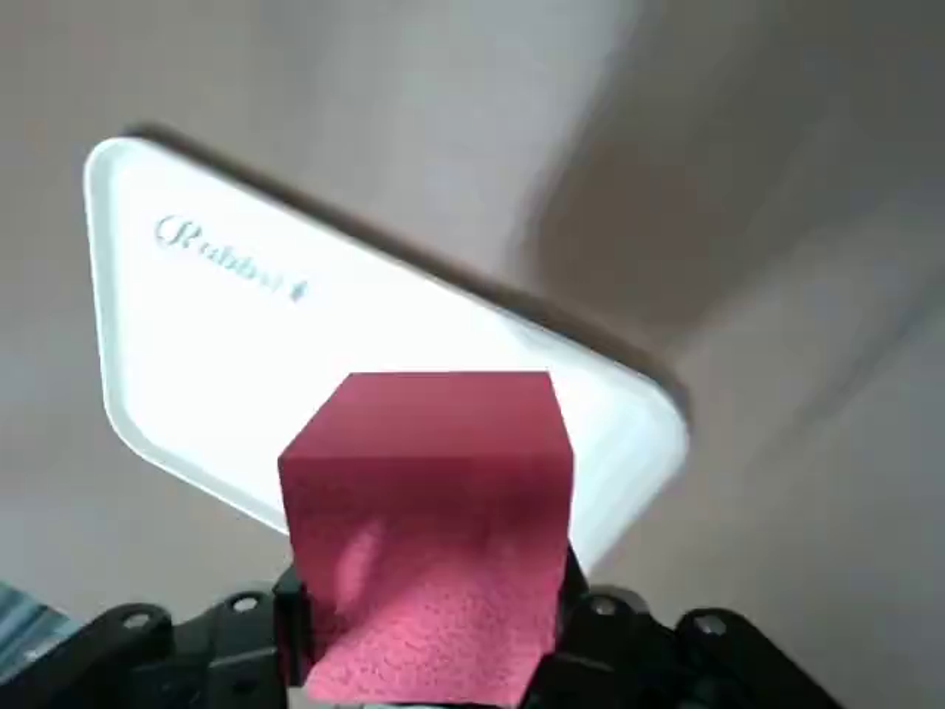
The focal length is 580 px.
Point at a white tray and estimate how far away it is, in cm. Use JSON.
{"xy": [234, 321], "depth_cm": 29.8}
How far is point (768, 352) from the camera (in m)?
0.227
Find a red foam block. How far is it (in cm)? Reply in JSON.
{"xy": [428, 480], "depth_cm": 10.8}
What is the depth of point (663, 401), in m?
0.249
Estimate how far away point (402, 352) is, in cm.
27.7
